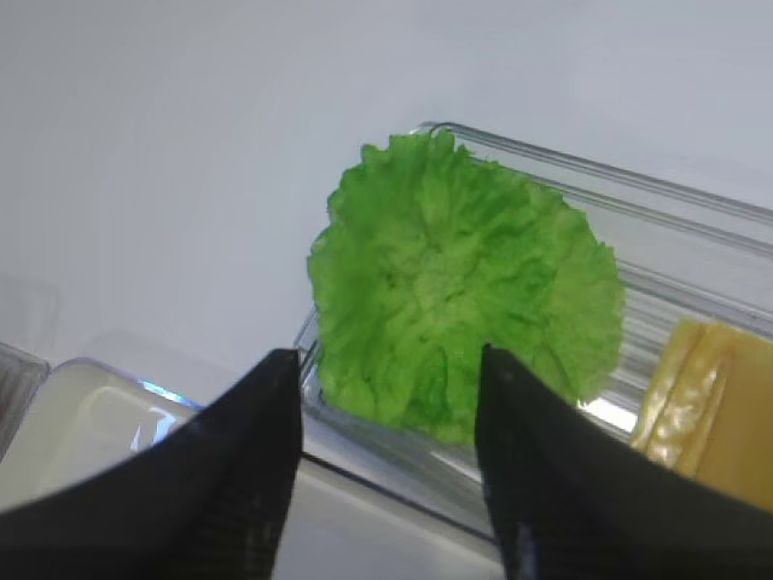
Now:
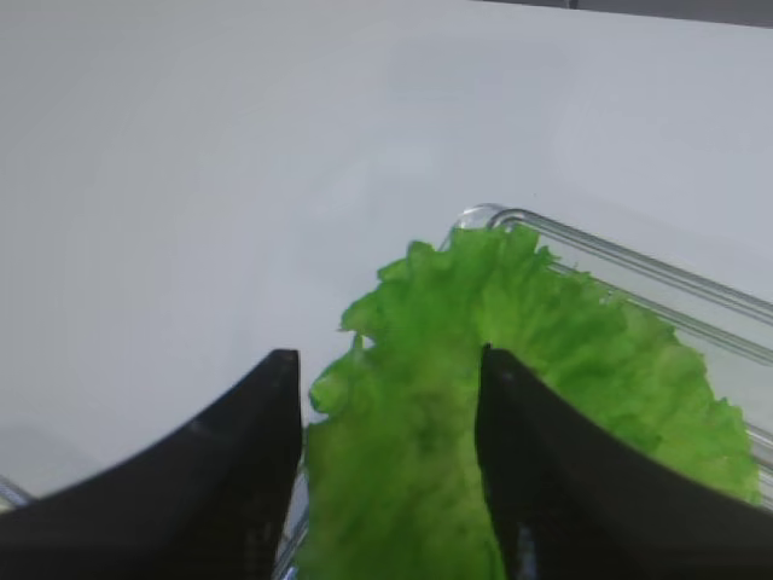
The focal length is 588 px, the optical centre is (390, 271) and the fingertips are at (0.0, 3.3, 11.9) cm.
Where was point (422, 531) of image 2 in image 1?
[393, 338]
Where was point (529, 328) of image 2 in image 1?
[458, 203]
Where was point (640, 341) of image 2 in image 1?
[541, 208]
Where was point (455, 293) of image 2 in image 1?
[400, 180]
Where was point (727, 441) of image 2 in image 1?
[603, 270]
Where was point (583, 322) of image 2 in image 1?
[497, 197]
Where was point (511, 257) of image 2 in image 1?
[437, 154]
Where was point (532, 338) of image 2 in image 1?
[460, 211]
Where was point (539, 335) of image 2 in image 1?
[465, 208]
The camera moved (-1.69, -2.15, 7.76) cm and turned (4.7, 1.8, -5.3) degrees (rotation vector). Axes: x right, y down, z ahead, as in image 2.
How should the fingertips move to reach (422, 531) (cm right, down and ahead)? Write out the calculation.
Match in image 1: (393, 338)
Lens distortion: small
With the camera's turn undone = (393, 338) rotated by (-4.7, -1.8, 5.3) degrees = (366, 387)
Parallax in y = 387 - 531 = -144 px
Pixels from centre = 387 - 271 = 116 px
Depth = (focal length * move down - pixels from centre * move ahead) / parallax = (588 * (-2.15) - 116 * 7.76) / (-144) = (-1264.2 - 900.16) / (-144) = -2164.36 / (-144) = 15.0 cm
Right of the camera = (x - centre x) * depth / focal length = (422 - 390) * 15.0 / 588 = 0.8 cm
Down from the camera = (y - centre y) * depth / focal length = (531 - 271) * 15.0 / 588 = 6.6 cm
Offset = (right, down, depth) - fingertips = (0.8, 6.6, 15.0) - (0.0, 3.3, 11.9) = (0.8, 3.3, 3.1) cm
Between the fingers? no
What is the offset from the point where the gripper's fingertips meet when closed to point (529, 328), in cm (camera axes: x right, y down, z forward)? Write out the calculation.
Match in image 1: (458, 203)
Lens distortion: small
With the camera's turn undone = (458, 203) rotated by (-4.7, -1.8, 5.3) degrees = (443, 257)
Parallax in x = 443 - 529 = -86 px
Pixels from centre = 443 - 390 = 53 px
Depth = (focal length * move right - pixels from centre * move ahead) / parallax = (588 * (-1.69) - 53 * 7.76) / (-86) = (-993.72 - 411.28) / (-86) = -1405 / (-86) = 16.3 cm
Right of the camera = (x - centre x) * depth / focal length = (529 - 390) * 16.3 / 588 = 3.9 cm
Down from the camera = (y - centre y) * depth / focal length = (328 - 271) * 16.3 / 588 = 1.6 cm
Offset = (right, down, depth) - fingertips = (3.9, 1.6, 16.3) - (0.0, 3.3, 11.9) = (3.9, -1.7, 4.4) cm
Between the fingers? no
